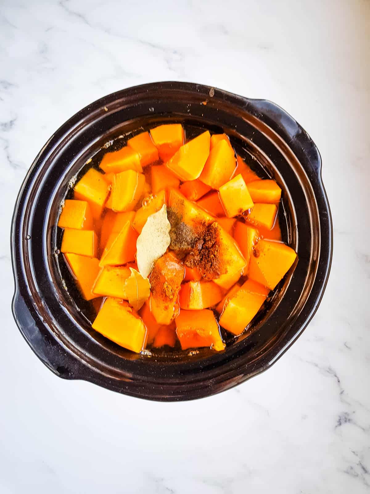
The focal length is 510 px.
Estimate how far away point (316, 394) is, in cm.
48.7
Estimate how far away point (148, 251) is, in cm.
41.3
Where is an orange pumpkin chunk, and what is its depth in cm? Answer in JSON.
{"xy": [166, 288], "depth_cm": 41.2}
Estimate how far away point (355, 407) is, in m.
0.493
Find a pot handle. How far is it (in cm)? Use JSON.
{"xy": [44, 342], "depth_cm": 42.3}
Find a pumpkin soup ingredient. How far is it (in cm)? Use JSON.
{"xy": [153, 241], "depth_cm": 41.2}
